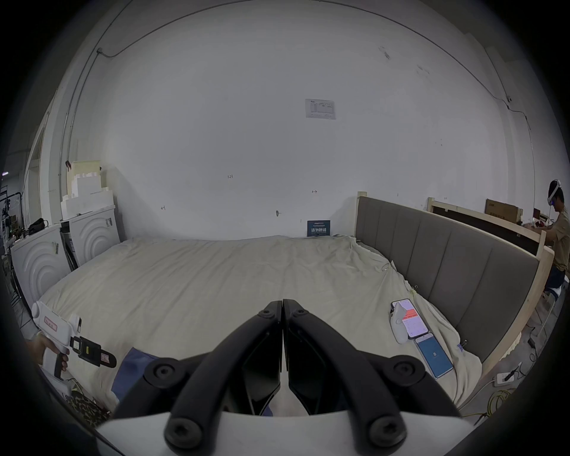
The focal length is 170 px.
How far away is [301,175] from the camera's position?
116.5cm

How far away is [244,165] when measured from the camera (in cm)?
113.4

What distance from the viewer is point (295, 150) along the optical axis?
1116mm

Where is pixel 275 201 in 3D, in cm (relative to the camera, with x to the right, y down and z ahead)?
(-6.8, -19.6, 120.9)

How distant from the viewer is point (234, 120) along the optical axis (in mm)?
1038

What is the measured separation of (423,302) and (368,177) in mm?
1015

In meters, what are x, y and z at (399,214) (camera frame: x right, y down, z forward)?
(0.514, -0.064, 0.645)

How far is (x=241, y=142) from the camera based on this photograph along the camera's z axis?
1087mm

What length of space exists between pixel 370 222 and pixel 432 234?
0.50 metres

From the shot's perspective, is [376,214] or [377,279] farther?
[376,214]

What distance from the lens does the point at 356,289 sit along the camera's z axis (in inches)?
22.62

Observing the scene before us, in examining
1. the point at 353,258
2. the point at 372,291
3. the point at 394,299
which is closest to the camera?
the point at 394,299

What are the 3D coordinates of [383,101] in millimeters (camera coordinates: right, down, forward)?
(819, -1057, 988)

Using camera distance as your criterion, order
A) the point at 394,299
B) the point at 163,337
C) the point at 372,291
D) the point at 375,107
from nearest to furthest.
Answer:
the point at 163,337
the point at 394,299
the point at 372,291
the point at 375,107

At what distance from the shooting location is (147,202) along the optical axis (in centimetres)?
116.9

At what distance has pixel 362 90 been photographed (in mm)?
967

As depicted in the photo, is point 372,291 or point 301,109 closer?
point 372,291

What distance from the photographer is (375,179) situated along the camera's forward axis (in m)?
1.18

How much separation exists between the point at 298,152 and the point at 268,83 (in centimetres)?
61.6

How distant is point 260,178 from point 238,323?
963 mm

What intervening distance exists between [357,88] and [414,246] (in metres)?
1.27

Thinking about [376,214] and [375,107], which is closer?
[376,214]

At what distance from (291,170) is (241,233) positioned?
1.956ft
